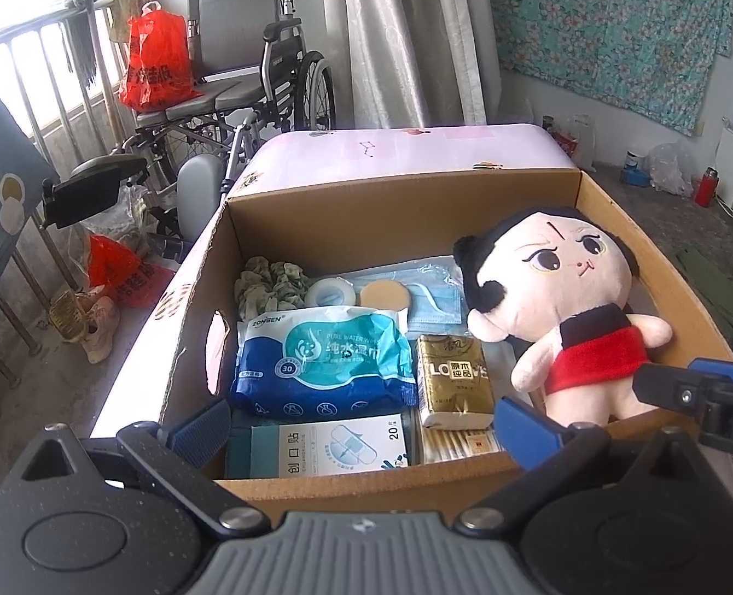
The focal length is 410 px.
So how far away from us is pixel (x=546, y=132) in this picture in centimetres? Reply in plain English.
81.1cm, roughly.
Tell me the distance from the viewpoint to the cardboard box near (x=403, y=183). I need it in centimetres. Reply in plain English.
The camera is 38.4cm from the cardboard box near (x=403, y=183).
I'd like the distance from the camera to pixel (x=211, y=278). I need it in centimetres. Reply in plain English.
About 32.8cm.
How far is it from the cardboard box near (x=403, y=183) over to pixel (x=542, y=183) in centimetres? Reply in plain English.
About 15.4cm, straight-line.
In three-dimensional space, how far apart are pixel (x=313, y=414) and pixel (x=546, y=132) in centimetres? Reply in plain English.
Somewhere around 82.7cm.
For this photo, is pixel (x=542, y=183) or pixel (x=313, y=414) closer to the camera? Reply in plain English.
Pixel (x=313, y=414) sits closer.
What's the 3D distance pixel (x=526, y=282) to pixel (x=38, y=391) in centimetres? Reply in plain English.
That's roughly 152.2cm.
